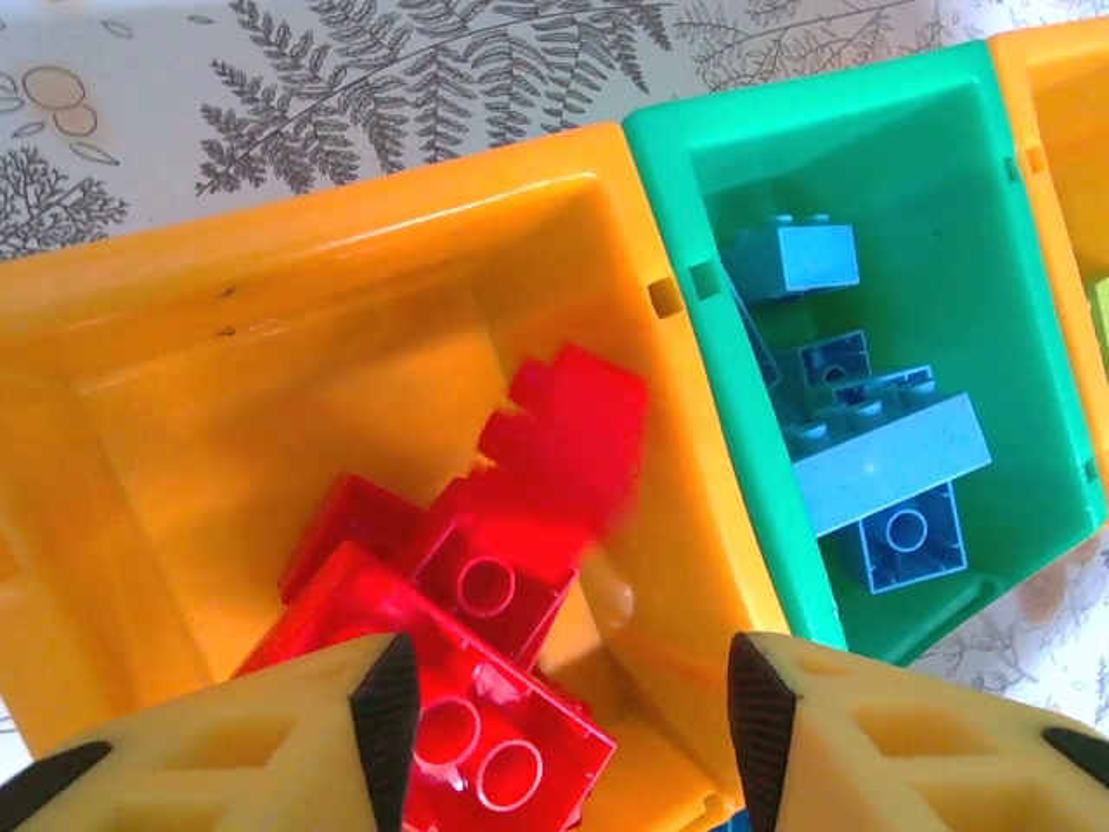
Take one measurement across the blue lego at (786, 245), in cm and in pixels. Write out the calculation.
Physical size ≈ 2.5 cm
Edge pixels: (781, 217), (796, 294)
Apparent size = √((796 − 781)² + (294 − 217)²) = 78 px
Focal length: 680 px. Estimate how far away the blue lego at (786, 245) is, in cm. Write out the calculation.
Depth = focal length × physical size / apparent size = 680 × 2.5 / 78 = 21.8 cm
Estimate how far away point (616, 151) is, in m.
0.125
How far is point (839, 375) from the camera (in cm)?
21.9
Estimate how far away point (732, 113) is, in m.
0.137
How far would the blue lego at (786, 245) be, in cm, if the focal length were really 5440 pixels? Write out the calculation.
Depth = focal length × physical size / apparent size = 5440 × 2.5 / 78 = 174.4 cm
